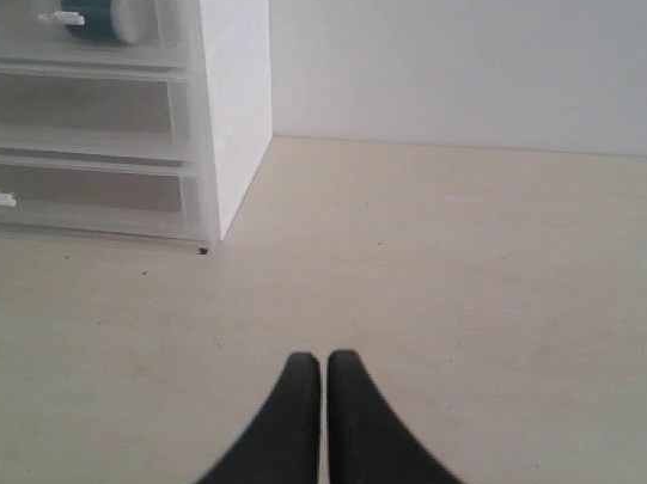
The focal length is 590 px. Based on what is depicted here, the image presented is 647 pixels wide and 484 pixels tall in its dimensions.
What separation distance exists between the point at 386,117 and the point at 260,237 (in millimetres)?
237

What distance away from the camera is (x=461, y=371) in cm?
37.6

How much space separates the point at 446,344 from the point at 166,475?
0.192 m

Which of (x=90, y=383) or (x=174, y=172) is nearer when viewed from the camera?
(x=90, y=383)

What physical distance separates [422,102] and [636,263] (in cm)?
27.5

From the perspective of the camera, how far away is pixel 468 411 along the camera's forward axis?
1.143 ft

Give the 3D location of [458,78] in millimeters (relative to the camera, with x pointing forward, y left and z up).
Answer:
(620, -142, 173)

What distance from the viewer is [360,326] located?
1.344 feet

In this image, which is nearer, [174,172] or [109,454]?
[109,454]

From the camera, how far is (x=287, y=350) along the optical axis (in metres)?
0.390

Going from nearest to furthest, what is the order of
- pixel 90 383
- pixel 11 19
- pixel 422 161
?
pixel 90 383 → pixel 11 19 → pixel 422 161

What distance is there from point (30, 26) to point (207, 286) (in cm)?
22.0

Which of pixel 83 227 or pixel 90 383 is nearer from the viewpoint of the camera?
pixel 90 383

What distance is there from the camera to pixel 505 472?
0.315 metres

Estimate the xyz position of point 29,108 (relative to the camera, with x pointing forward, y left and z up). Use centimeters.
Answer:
(44.8, 22.1, 10.1)

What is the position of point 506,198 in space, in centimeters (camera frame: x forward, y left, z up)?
(56.7, -17.6, 4.2)

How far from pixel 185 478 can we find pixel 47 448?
0.080 meters

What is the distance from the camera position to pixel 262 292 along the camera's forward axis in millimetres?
441

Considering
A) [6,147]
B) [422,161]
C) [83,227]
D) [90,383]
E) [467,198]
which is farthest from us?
[422,161]

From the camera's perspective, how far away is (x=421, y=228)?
1.706 ft

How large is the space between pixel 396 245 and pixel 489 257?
0.251 feet

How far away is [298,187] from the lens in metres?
0.583

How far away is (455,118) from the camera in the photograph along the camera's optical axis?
0.645 metres
